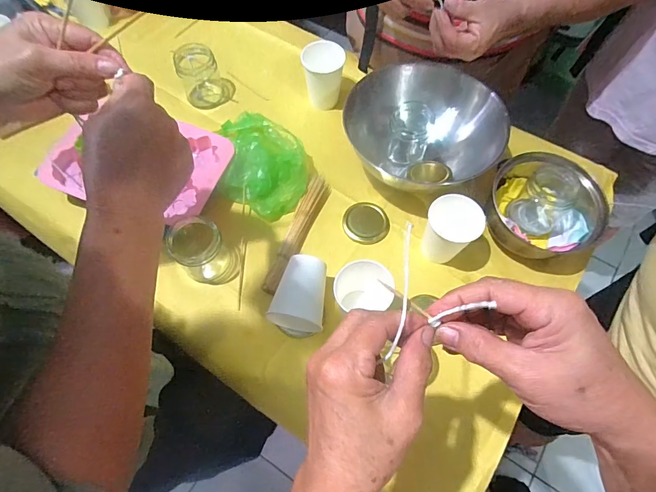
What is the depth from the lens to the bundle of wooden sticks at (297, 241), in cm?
54.6
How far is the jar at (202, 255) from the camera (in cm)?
51.1
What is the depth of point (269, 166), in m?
0.55
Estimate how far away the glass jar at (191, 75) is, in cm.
62.5
